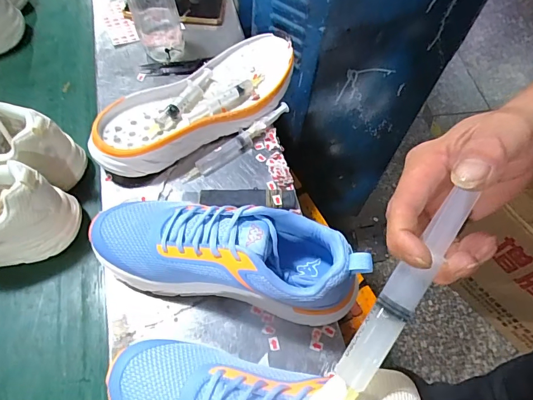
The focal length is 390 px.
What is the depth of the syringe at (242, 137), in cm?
52.9
